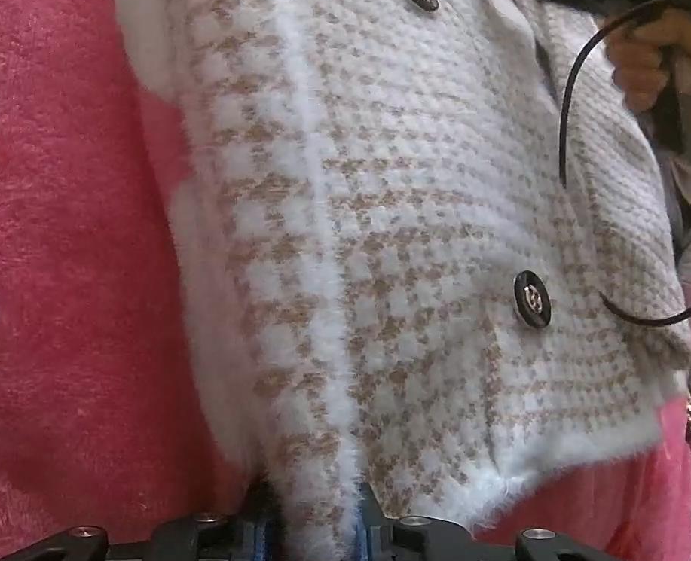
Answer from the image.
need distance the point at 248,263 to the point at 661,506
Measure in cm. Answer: Best guess: 44.3 cm.
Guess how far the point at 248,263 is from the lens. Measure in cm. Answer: About 14.2 cm from the camera.
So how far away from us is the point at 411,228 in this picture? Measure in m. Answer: 0.201 m from the camera.
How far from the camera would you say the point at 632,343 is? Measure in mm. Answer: I'd estimate 350 mm.
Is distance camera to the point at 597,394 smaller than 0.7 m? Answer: yes
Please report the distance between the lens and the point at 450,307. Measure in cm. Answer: 20.8 cm.
